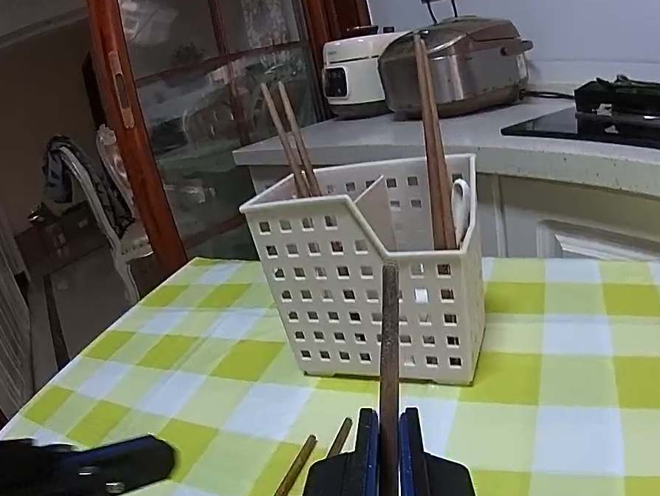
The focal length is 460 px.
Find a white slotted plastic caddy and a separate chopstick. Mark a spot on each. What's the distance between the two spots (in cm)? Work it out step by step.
White slotted plastic caddy: pixel (324, 250), depth ≈ 29.4 cm
Separate chopstick: pixel (390, 330), depth ≈ 15.6 cm
Offset in the image plane ≈ 6.3 cm
Depth offset = 29.4 − 15.6 = 13.8 cm
Distance = √(offset in the image plane² + depth offset²) = √(6.3² + 13.8²) = 15.2 cm
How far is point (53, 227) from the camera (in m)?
4.32
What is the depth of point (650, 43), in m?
0.77
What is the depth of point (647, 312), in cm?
35.6
